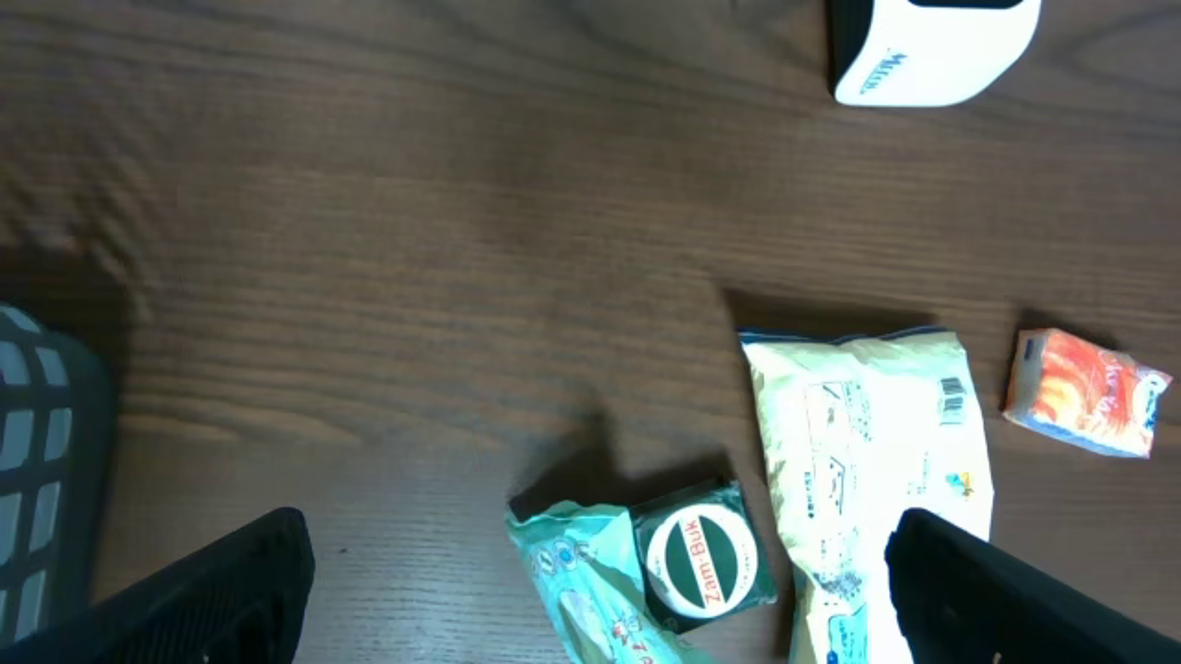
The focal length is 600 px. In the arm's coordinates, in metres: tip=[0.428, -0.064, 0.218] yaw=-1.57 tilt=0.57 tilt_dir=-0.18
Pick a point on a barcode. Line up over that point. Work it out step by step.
Barcode: pixel (953, 388)
Spot straight below the gripper: (542, 442)
Error right in the picture ≈ 0.200 m
Error up in the picture ≈ 0.031 m
Picture right, in the arm's axes = (cos(yaw), sin(yaw)) = (cos(-1.57), sin(-1.57)) = (0.001, -1.000)
Picture up, in the arm's axes = (-sin(yaw), cos(yaw)) = (1.000, 0.001)
Move = error right * picture right + error up * picture up = 0.200 * (0.001, -1.000) + 0.031 * (1.000, 0.001) = (0.031, -0.200) m
Goal = tip + move = (0.428, -0.064) + (0.031, -0.200) = (0.459, -0.264) m
Distance to move = sqrt(0.031^2 + (-0.200)^2) = 0.202 m
Lined up to begin with (within 0.02 m)? 0.202 >= 0.02, so no
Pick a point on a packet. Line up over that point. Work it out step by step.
Packet: pixel (871, 425)
Spot straight below the gripper: (542, 442)
Error right in the picture ≈ 0.150 m
Error up in the picture ≈ 0.013 m
Picture right, in the arm's axes = (cos(yaw), sin(yaw)) = (cos(-1.57), sin(-1.57)) = (0.001, -1.000)
Picture up, in the arm's axes = (-sin(yaw), cos(yaw)) = (1.000, 0.001)
Move = error right * picture right + error up * picture up = 0.150 * (0.001, -1.000) + 0.013 * (1.000, 0.001) = (0.013, -0.150) m
Goal = tip + move = (0.428, -0.064) + (0.013, -0.150) = (0.441, -0.214) m
Distance to move = sqrt(0.013^2 + (-0.150)^2) = 0.151 m
Lined up to begin with (within 0.02 m)? 0.151 >= 0.02, so no
